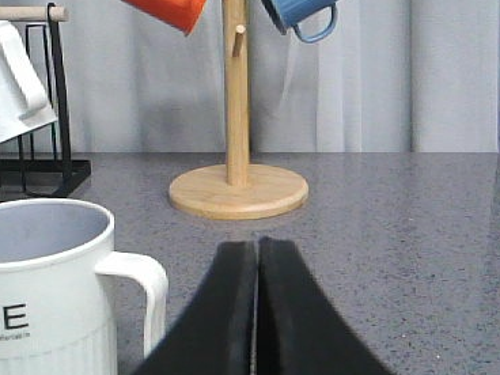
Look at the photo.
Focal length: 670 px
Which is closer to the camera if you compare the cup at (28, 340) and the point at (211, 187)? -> cup at (28, 340)
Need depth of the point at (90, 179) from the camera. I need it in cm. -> 70.1
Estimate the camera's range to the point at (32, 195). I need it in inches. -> 25.3
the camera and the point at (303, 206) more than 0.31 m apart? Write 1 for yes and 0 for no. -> 1
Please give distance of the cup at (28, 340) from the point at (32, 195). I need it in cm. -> 38.2
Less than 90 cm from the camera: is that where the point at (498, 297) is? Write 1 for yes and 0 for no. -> 1
